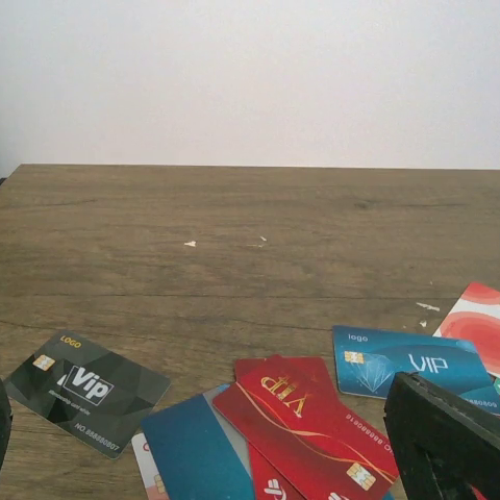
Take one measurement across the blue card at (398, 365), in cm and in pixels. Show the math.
Physical size ~ 8.7 cm
Opposite edges: (335, 357), (491, 378)
Size in the image = sqrt((491 - 335)**2 + (378 - 357)**2) = 157 px
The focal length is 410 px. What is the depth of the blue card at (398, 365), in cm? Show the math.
Distance = focal length * physical size / size in the image = 410 * 8.7 / 157 = 22.7 cm
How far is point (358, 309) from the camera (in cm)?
28.0
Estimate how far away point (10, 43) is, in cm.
41.2
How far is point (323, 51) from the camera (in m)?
0.405
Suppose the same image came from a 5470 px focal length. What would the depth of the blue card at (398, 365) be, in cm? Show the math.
Distance = focal length * physical size / size in the image = 5470 * 8.7 / 157 = 303.1 cm
